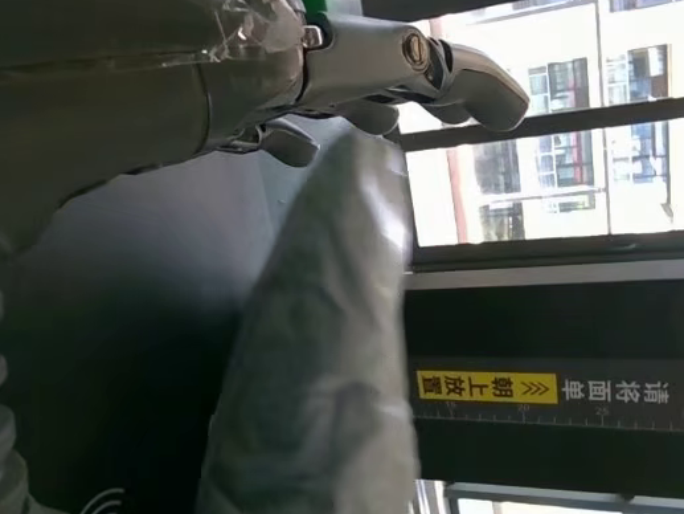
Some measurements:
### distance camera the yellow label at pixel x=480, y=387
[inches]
Maybe 13.7 in.

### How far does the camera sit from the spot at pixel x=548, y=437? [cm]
33.8 cm, roughly.

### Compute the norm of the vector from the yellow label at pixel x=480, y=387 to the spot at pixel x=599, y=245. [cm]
Approximately 171.5 cm.

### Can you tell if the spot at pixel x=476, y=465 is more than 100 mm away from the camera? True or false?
true

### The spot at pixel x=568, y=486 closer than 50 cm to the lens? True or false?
true

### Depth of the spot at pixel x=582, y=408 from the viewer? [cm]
It's 32.5 cm away.

